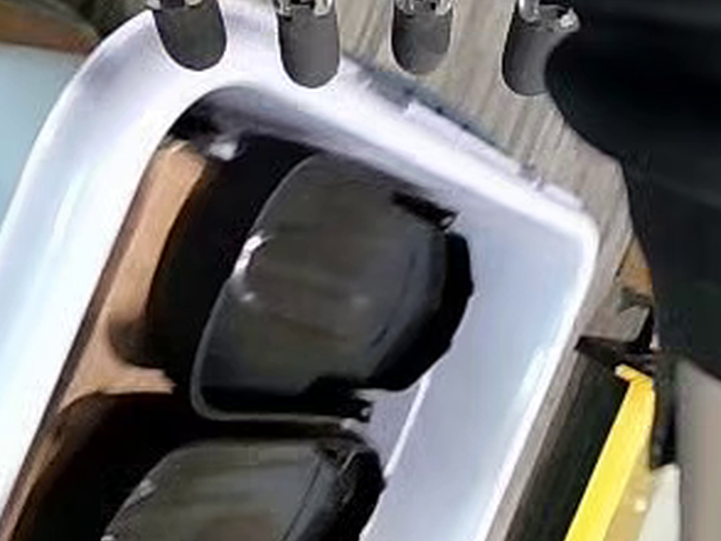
Which one is farther, camera-wise: the spot at (409, 424) or the spot at (30, 429)? the spot at (409, 424)
From where this photo was taken, how far away is the spot at (717, 537)? A rough figure will do. 8 cm
At what distance from the camera does the spot at (212, 84) appear? A rough figure will do. 24 cm
Would you say the spot at (473, 468) lies more than 100 cm from where the camera is? nope
how far is the spot at (473, 468) from the spot at (190, 330) in real life
A rough figure will do. 31 cm
Guess how far the spot at (542, 119) is from the lens. A rough figure will do. 151 cm
